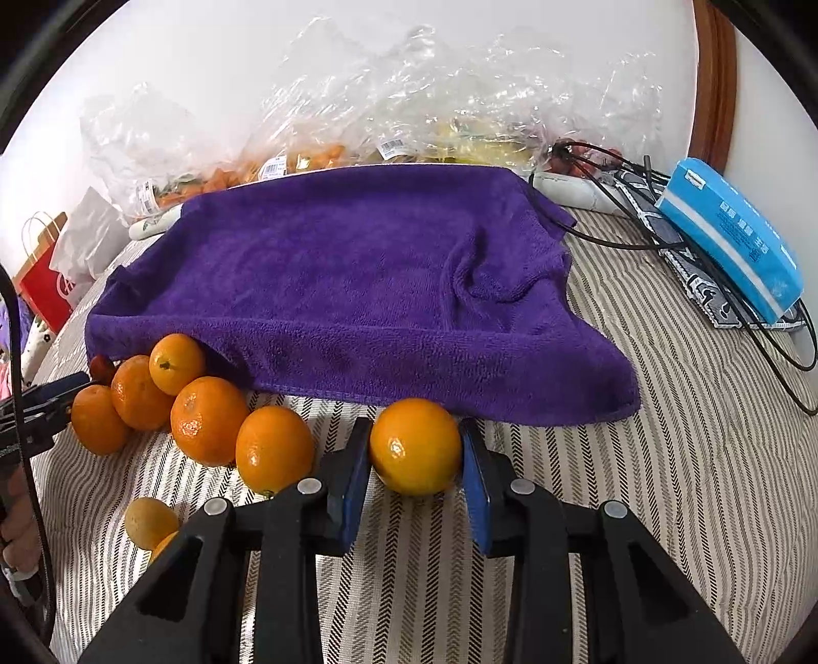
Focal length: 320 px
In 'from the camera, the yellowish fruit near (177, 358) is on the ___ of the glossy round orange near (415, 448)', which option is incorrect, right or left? right
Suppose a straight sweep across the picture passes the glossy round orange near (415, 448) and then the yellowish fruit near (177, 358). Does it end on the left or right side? left
